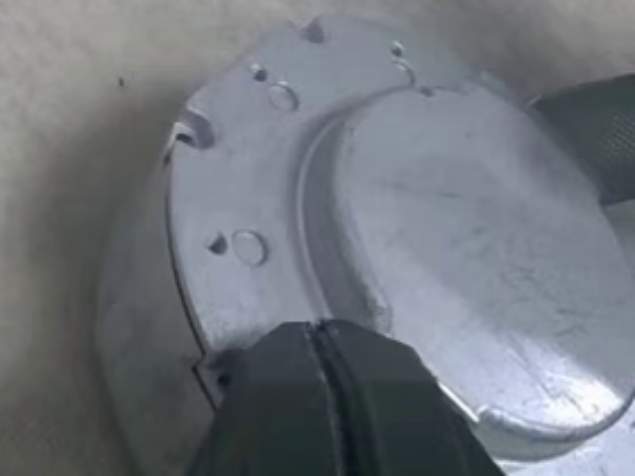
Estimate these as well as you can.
Which is at a greater distance from the camera, point (x=62, y=39) or point (x=239, y=143)? Probably point (x=62, y=39).
Which is at a greater distance from the camera, point (x=289, y=261) or point (x=579, y=304)? Probably point (x=579, y=304).
Estimate how far from the lens the lid located at (x=441, y=257) is. I need it in millimeters. Approximately 125 mm.
Say the depth of point (x=454, y=193). I need it in millimeters. Roughly 132 mm.
I'm checking: point (x=450, y=313) further than 70 mm from the camera? Reply YES or NO. YES
